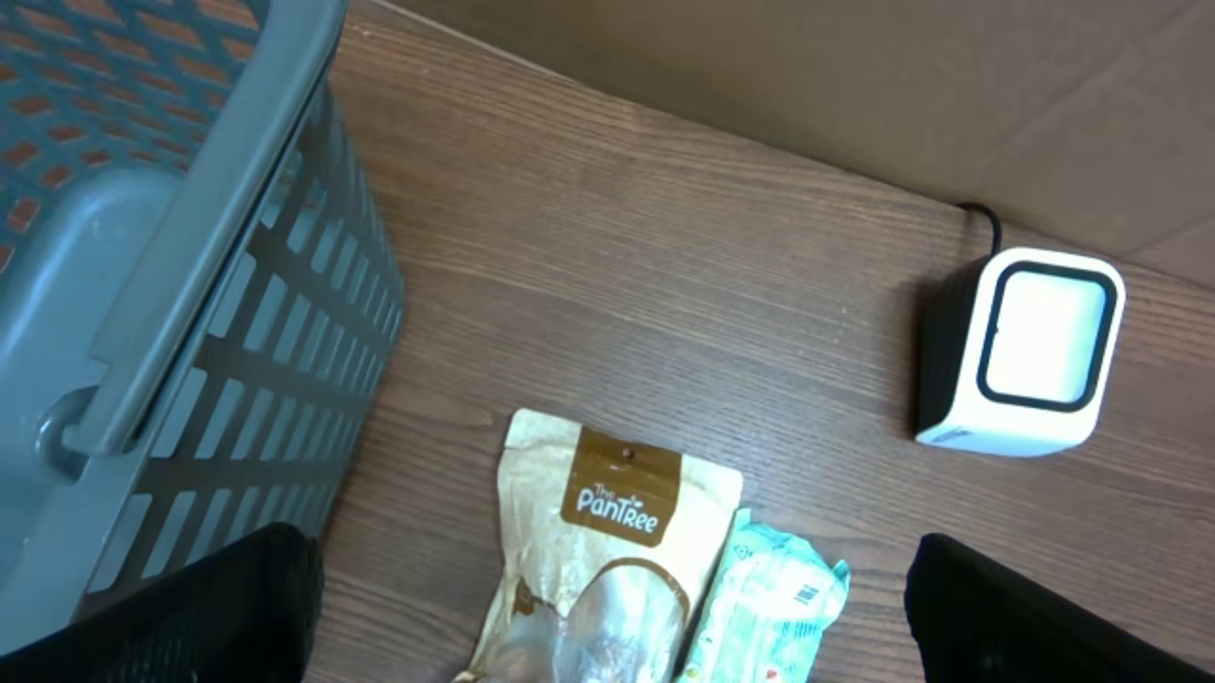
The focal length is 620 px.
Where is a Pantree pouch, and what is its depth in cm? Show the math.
Location: (617, 505)
Endpoints: (504, 548), (699, 597)
Apparent size = √((699 - 504)² + (597 - 548)²) = 201 px
True size ≈ 12.2 cm
Depth = focal length × true size / apparent size = 620 × 12.2 / 201 = 37.6 cm
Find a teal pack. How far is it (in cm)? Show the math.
Location: (779, 594)
Endpoints: (709, 594), (820, 634)
Apparent size = √((820 - 709)² + (634 - 594)²) = 118 px
True size ≈ 7.3 cm
Depth = focal length × true size / apparent size = 620 × 7.3 / 118 = 38.4 cm
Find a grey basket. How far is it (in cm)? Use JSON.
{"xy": [204, 296], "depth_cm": 15.1}
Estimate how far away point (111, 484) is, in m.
0.15
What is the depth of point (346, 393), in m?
0.33
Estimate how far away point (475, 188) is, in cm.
44.2
